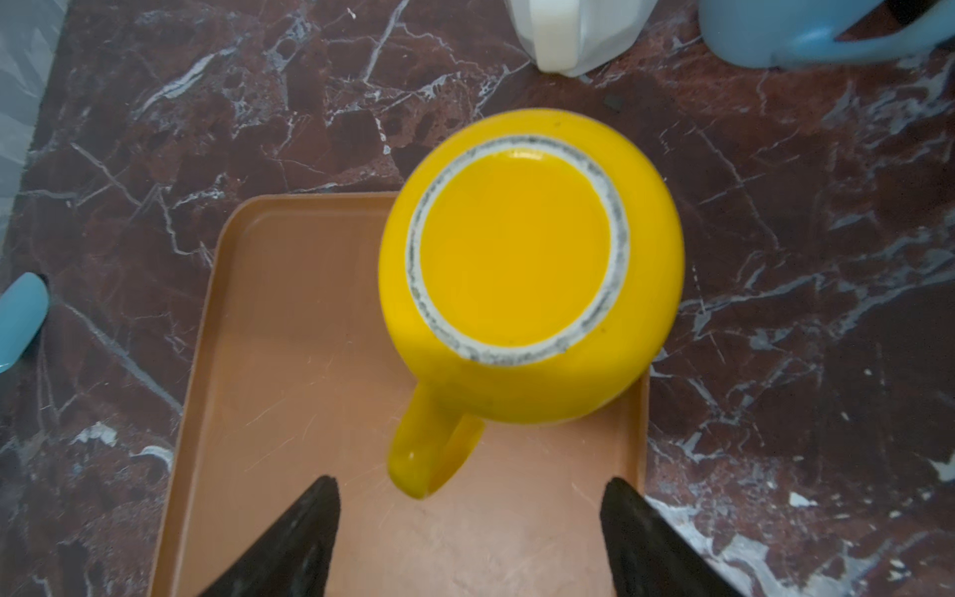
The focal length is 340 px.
Camera distance of the yellow mug seen at (516, 258)? Report lengths in mm. Number only.
Answer:
78
Does reaching the yellow mug seen at (516, 258) mean moving the hand left or right?
Answer:
right
How far do you have to raise or lower the gripper, in its own frame, to point straight at the yellow mug seen at (516, 258)? Report lengths in mm. Number only. Use signs: + is up.
Answer:
+61
